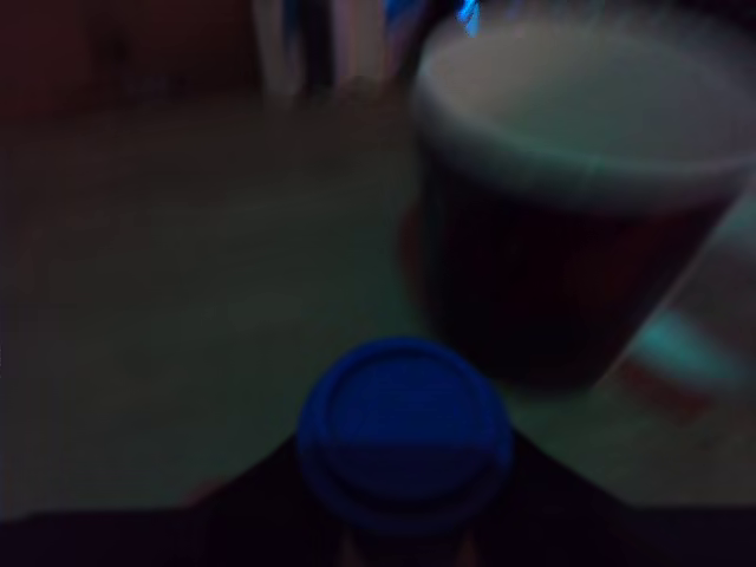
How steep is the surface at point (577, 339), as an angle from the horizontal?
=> 88 degrees.
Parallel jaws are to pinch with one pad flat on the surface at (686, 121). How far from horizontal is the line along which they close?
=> 15 degrees.
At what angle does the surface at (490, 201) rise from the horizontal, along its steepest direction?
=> 89 degrees.
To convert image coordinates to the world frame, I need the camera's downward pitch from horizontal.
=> 48 degrees.
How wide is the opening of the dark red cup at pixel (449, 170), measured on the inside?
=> 7.6 centimetres.
